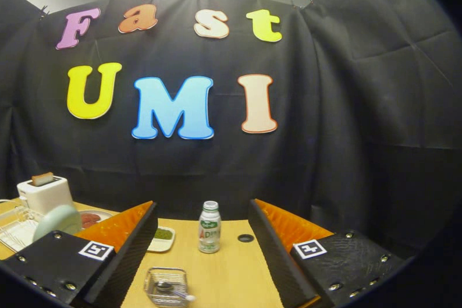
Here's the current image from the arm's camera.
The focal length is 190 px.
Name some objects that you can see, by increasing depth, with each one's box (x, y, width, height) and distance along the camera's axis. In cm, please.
white bottle: [198, 201, 23, 52], 43.2 cm
white tray: [147, 226, 29, 26], 45.4 cm
colorful letter cutout: [67, 62, 55, 57], 75.9 cm
colorful letter cutout: [56, 8, 44, 41], 76.1 cm
colorful letter cutout: [132, 76, 82, 63], 80.3 cm
colorful letter cutout: [118, 4, 40, 29], 80.8 cm
colorful letter cutout: [238, 74, 40, 59], 81.8 cm
colorful letter cutout: [194, 9, 36, 29], 83.9 cm
colorful letter cutout: [246, 9, 36, 33], 85.9 cm

